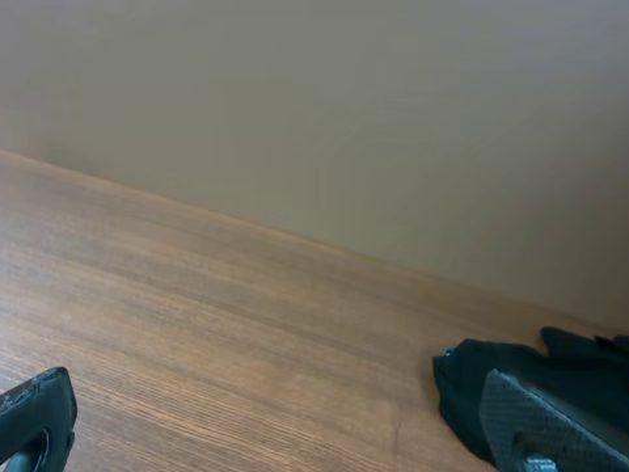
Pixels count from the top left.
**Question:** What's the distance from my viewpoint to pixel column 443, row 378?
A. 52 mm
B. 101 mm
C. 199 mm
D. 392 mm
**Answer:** D

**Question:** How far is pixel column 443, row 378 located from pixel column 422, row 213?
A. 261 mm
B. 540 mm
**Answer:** A

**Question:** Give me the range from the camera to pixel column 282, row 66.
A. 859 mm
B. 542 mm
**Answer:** B

